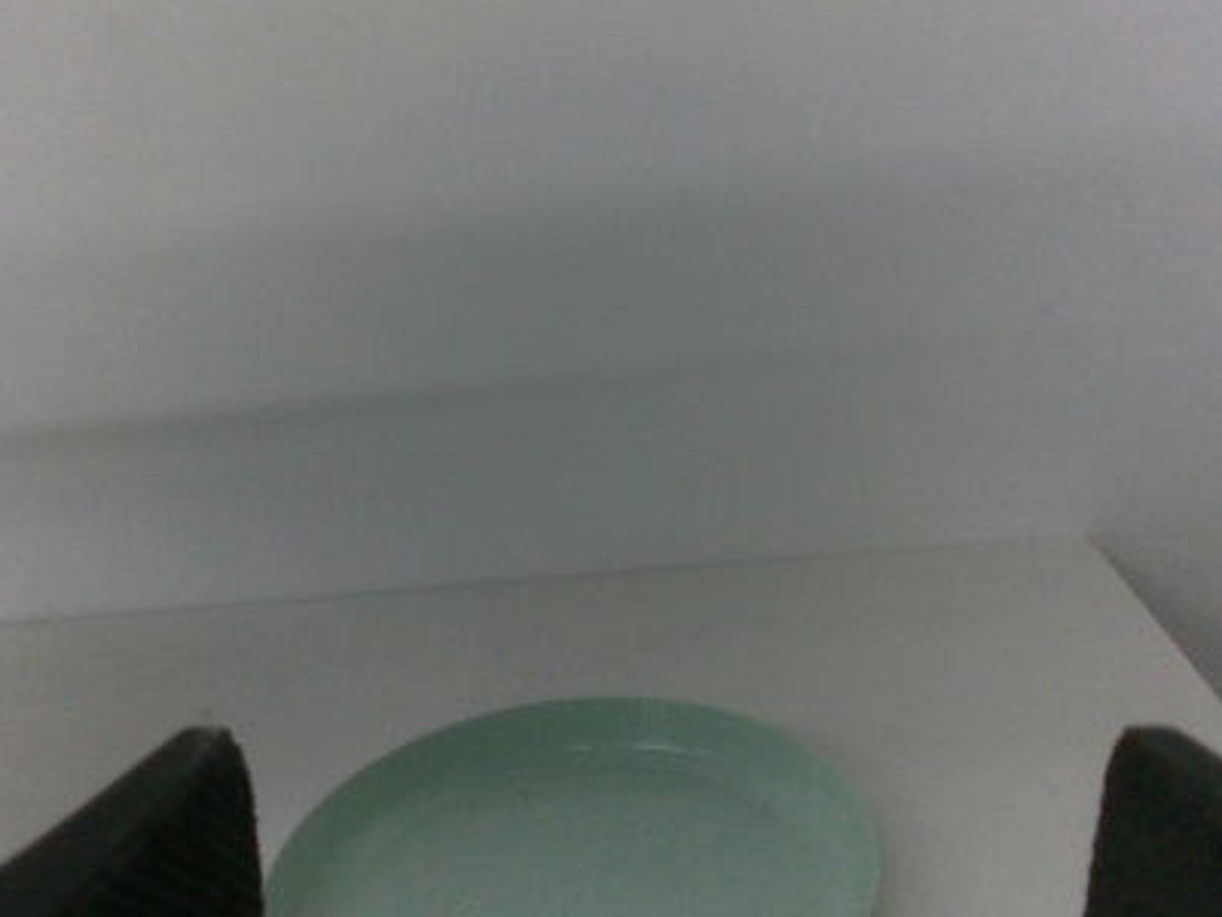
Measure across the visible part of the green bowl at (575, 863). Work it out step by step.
Physical size ≈ 19.3 cm
Edges: (279, 855), (878, 855)
Size in pixels = 878 − 279 = 599 px
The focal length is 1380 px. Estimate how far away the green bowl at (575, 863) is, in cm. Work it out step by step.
Distance = focal length × physical size / size in pixels = 1380 × 19.3 / 599 = 44.5 cm
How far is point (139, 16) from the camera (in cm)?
58.8
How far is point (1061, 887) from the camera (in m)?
0.428
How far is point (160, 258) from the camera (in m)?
0.626
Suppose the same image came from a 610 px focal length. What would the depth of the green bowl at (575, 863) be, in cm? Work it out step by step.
Distance = focal length × physical size / size in pixels = 610 × 19.3 / 599 = 19.7 cm
